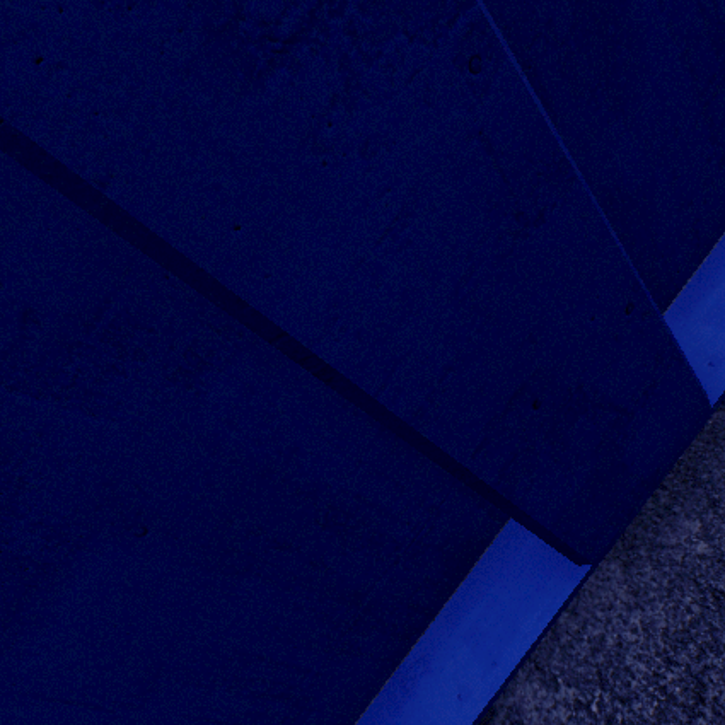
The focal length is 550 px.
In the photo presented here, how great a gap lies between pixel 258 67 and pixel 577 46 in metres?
1.52

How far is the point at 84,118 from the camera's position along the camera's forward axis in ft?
3.55

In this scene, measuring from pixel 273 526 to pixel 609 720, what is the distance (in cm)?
158

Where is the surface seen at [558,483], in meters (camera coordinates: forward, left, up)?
(2.13, -0.78, -0.49)

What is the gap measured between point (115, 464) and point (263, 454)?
0.51 meters

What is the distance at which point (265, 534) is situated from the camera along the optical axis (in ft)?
7.05

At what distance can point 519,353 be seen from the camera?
181 cm

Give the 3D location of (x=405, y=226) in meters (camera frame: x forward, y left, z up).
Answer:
(1.47, -0.11, 0.35)

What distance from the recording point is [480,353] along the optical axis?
5.66 ft

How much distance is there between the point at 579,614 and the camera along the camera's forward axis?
240 cm

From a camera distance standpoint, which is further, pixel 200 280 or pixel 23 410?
pixel 23 410

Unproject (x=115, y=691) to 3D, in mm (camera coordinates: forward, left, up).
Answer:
(2036, 967, -1293)

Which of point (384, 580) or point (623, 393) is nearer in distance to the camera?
point (623, 393)

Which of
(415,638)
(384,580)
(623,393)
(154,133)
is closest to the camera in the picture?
(154,133)

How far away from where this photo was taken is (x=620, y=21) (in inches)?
87.4

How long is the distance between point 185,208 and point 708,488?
2.38 meters

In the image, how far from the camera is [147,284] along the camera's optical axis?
5.53 feet

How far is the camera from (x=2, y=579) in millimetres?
1725

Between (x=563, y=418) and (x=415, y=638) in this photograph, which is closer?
(x=563, y=418)

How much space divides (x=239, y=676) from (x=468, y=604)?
46.7 inches

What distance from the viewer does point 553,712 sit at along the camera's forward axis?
7.35 feet

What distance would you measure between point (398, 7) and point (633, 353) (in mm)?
1457

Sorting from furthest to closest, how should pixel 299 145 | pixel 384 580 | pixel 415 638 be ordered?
pixel 415 638 → pixel 384 580 → pixel 299 145
